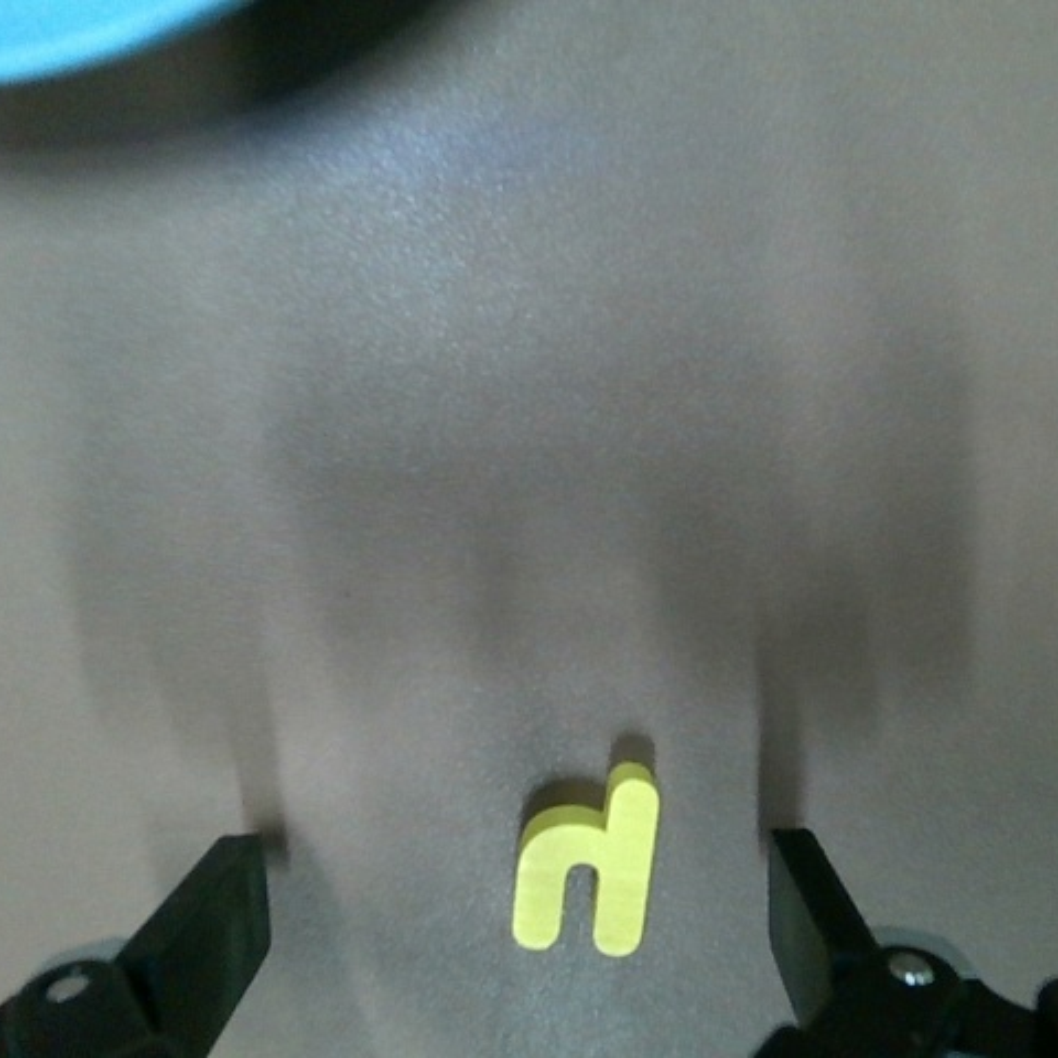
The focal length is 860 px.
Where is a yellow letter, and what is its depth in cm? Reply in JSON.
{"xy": [567, 836], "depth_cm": 14.7}
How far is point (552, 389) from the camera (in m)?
0.14
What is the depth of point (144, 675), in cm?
14.9
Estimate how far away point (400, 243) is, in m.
0.14
